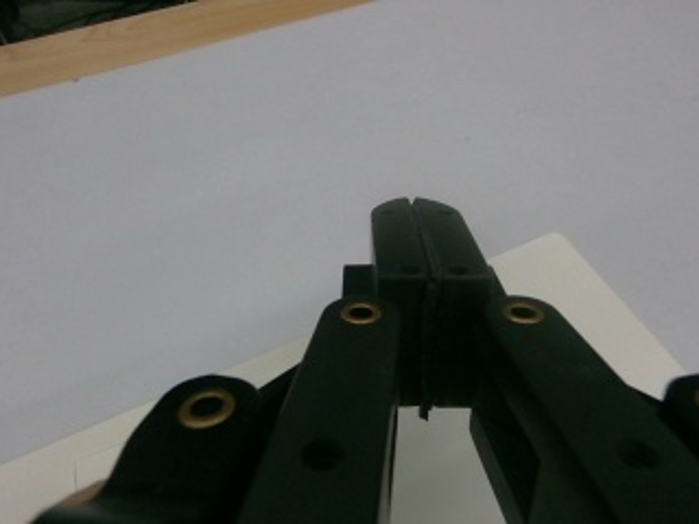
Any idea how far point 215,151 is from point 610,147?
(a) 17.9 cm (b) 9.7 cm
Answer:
a
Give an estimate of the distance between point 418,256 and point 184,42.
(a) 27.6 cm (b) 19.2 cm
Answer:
a
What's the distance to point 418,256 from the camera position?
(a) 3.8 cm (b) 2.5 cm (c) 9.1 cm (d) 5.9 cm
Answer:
c
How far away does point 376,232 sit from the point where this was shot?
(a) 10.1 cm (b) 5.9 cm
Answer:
a
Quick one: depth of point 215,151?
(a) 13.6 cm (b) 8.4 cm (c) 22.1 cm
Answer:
c
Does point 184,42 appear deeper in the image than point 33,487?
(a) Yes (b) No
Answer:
a
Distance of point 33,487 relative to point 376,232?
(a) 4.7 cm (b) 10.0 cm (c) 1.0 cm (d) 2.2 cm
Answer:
b
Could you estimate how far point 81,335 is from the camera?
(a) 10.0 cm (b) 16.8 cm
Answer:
b
